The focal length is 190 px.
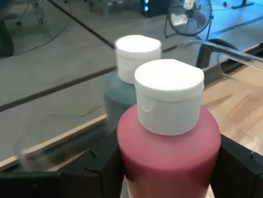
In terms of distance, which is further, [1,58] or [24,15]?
[24,15]

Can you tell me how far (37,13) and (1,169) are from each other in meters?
2.999

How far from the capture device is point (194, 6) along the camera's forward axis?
7.512 ft

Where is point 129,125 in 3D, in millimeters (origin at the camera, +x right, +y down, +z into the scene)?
(-1, 12, 83)

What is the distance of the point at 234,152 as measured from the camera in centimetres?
7.0

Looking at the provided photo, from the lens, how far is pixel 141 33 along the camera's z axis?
2704 mm

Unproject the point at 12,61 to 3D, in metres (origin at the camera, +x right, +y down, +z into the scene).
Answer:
(-1.302, -0.411, 2.220)

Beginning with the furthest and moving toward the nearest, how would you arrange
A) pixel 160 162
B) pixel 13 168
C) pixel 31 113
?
pixel 31 113 > pixel 13 168 > pixel 160 162

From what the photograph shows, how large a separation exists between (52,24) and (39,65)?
120.2 centimetres

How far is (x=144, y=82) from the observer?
2.65 inches

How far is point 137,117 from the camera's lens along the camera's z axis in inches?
3.34

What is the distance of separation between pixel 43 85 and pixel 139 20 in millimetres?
1934

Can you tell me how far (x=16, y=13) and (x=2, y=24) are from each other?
0.830 metres

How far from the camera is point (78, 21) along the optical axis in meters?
3.155

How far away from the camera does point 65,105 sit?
5.322 ft

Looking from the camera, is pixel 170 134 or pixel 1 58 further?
pixel 1 58

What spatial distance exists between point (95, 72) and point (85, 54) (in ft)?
1.431

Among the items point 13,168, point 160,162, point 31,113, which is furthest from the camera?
point 31,113

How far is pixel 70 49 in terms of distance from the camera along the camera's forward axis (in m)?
2.401

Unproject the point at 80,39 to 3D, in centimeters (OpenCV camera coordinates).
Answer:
(-68.0, -79.8, 261.9)

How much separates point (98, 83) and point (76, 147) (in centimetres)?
161.8

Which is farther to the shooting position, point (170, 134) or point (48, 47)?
point (48, 47)

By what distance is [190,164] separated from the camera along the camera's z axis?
6.9 centimetres
